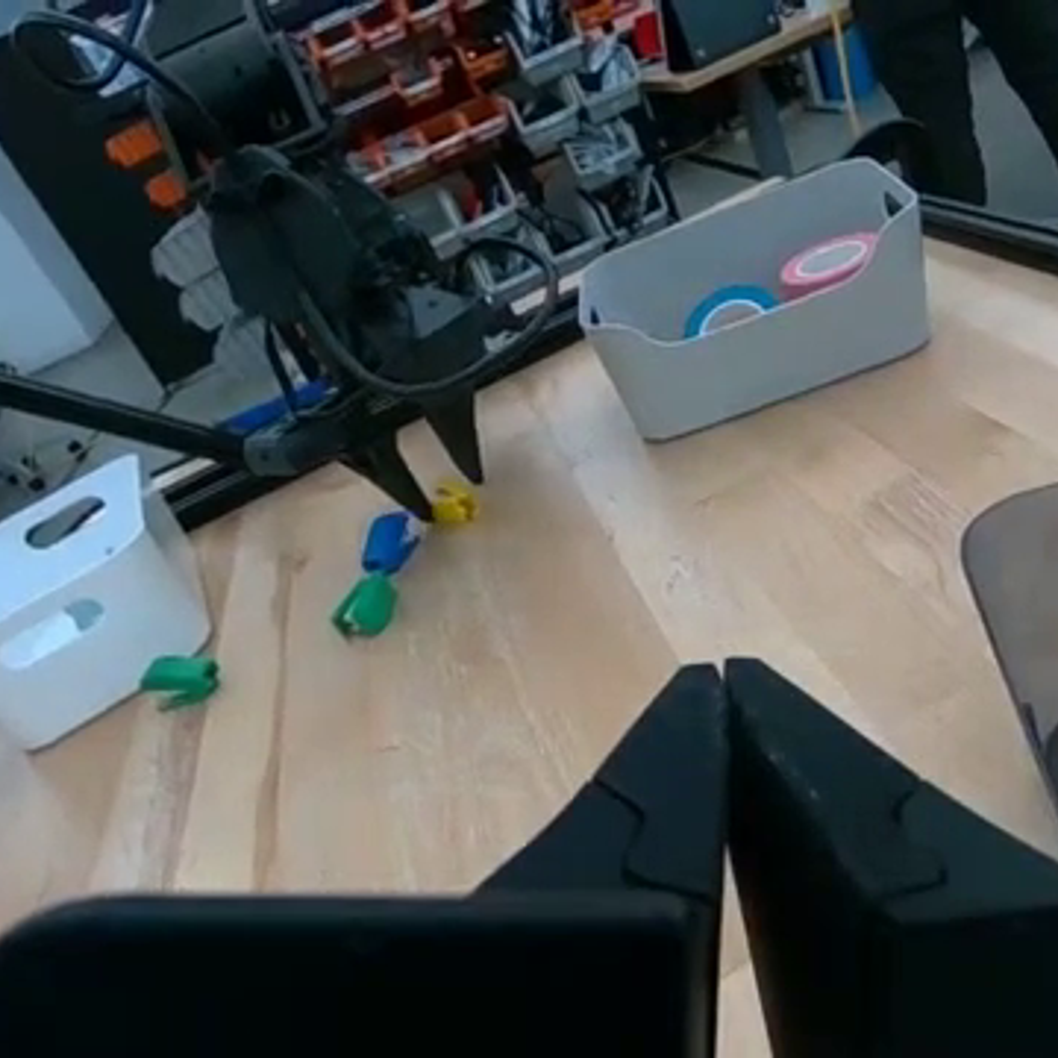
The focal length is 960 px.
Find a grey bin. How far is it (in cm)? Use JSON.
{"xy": [700, 380], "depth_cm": 53.3}
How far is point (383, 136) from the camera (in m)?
2.271
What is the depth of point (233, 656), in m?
0.548
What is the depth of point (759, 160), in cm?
260.0
